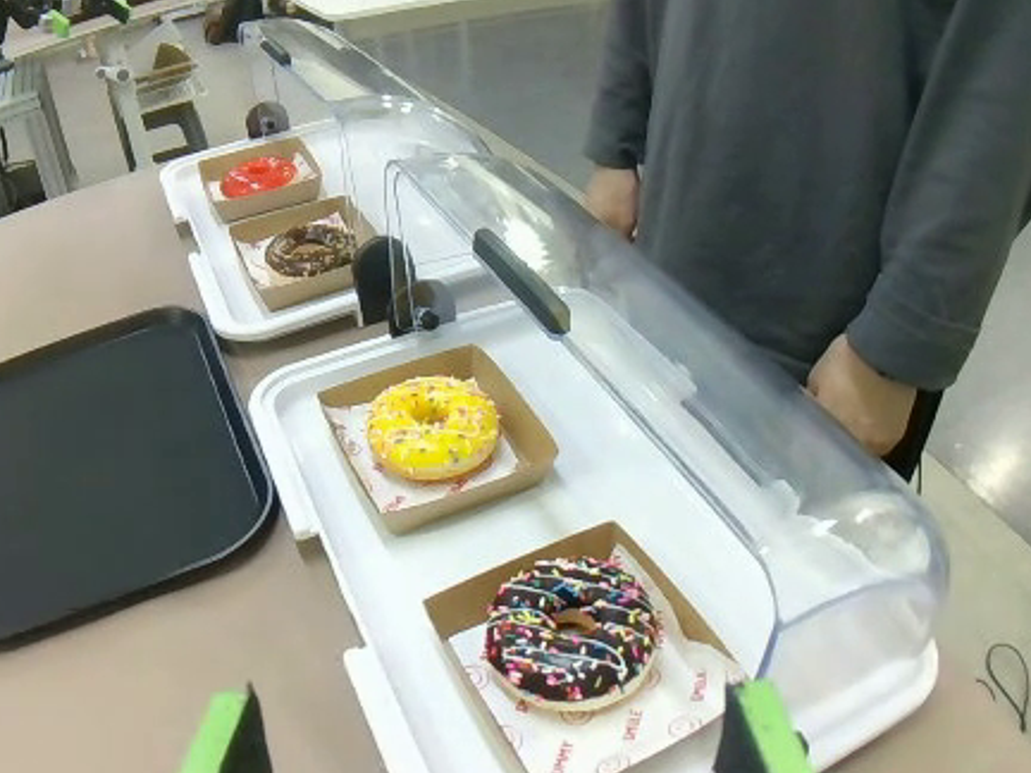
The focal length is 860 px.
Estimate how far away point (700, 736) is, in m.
0.43
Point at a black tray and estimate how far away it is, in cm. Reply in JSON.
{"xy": [101, 461], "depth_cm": 64.0}
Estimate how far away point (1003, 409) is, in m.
1.81
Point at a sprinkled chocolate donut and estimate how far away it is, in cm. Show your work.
Pixel: (571, 633)
Edge pixels: (488, 633), (657, 633)
Apparent size = 657 - 488 = 169 px
Physical size ≈ 9.1 cm
Distance = focal length × physical size / apparent size = 860 × 9.1 / 169 = 46.3 cm
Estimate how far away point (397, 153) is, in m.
0.60
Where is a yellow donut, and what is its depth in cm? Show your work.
Pixel: (435, 425)
Edge pixels: (368, 429), (497, 429)
Apparent size = 497 - 368 = 129 px
Physical size ≈ 8.9 cm
Distance = focal length × physical size / apparent size = 860 × 8.9 / 129 = 59.3 cm
